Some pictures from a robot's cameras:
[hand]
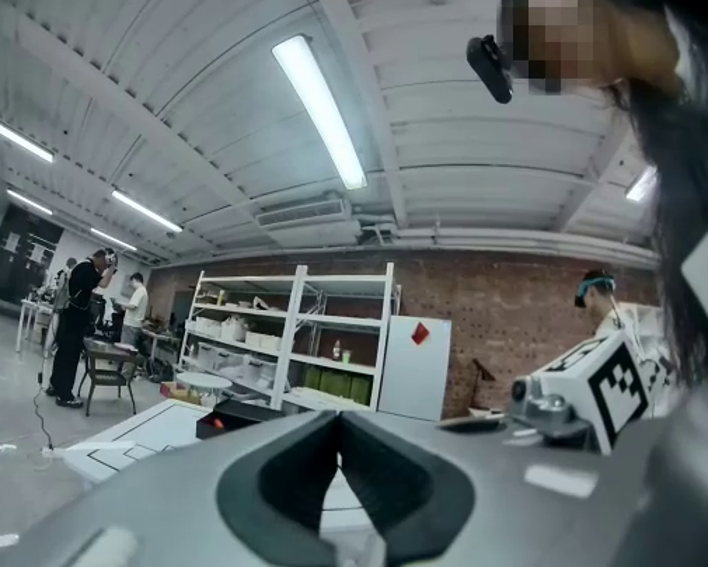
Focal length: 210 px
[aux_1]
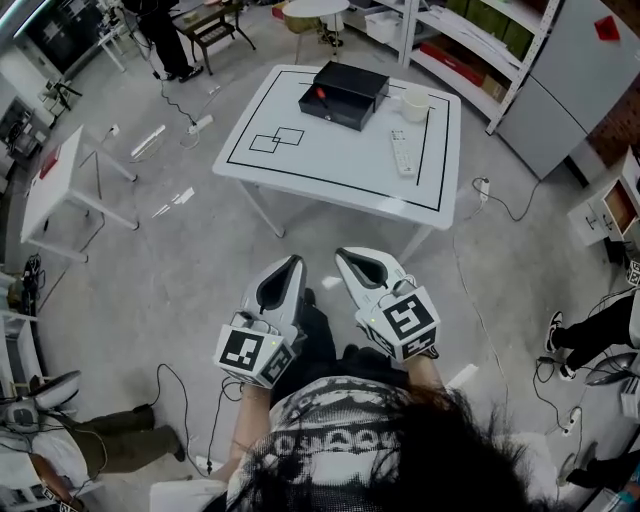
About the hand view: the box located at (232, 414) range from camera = 57 cm.
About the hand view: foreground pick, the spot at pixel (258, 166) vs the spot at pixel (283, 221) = The spot at pixel (258, 166).
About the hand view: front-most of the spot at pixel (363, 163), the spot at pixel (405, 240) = The spot at pixel (363, 163).
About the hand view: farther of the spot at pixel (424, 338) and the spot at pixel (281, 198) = The spot at pixel (281, 198).
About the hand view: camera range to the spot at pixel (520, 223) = 236 cm.
